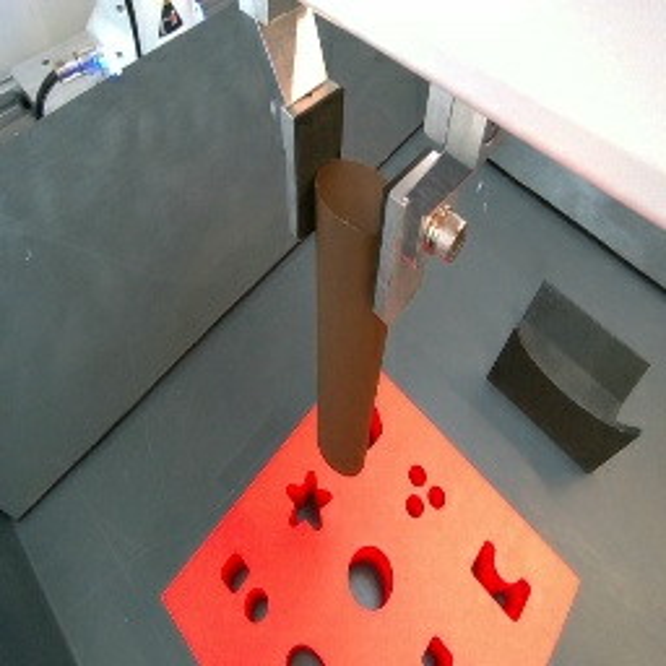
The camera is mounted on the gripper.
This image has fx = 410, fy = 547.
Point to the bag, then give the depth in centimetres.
I'd need a view that shows the bag, and this one doesn't.
